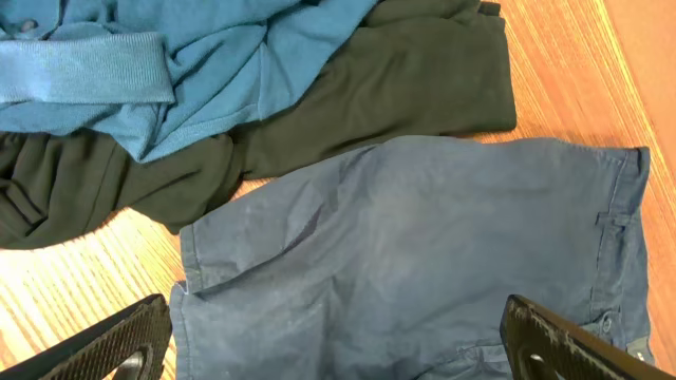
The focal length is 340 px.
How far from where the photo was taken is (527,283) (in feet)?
1.077

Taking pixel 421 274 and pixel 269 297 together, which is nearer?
pixel 269 297

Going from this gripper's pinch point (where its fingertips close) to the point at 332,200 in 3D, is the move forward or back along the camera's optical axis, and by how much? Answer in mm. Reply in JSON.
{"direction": "forward", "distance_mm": 193}

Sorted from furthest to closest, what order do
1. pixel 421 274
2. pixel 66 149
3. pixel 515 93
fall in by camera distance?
1. pixel 515 93
2. pixel 421 274
3. pixel 66 149

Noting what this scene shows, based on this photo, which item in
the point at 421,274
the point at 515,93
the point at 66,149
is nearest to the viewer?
the point at 66,149

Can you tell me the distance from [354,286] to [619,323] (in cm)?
28.0

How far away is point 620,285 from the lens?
0.342 metres

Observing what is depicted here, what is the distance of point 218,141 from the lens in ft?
0.818

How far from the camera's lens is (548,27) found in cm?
33.7

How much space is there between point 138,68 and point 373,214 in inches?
7.99

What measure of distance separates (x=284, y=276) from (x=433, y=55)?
0.225m

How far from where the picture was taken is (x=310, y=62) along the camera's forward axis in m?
0.271

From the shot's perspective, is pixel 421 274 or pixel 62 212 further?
pixel 421 274

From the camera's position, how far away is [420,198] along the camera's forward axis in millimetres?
303

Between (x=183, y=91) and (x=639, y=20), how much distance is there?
451 mm

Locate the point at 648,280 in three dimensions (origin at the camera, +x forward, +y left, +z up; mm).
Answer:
(356, -325, -94)

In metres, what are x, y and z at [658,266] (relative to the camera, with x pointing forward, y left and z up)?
(0.388, -0.366, -0.087)

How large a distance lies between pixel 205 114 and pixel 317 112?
0.087m

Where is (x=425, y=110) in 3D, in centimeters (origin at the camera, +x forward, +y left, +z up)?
(30.1, -7.6, 7.1)

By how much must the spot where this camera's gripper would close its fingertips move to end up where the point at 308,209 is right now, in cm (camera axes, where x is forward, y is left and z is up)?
(18.5, 2.3, 1.8)

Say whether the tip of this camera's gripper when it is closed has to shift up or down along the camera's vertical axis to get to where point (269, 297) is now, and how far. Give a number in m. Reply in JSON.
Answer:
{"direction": "down", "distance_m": 0.053}

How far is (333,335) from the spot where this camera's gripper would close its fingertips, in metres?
0.218

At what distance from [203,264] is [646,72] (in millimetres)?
483

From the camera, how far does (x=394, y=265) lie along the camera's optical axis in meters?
0.301

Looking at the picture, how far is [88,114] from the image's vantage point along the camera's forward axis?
22.3 centimetres

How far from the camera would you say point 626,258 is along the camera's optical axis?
34.0cm

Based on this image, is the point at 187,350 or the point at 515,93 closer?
the point at 187,350
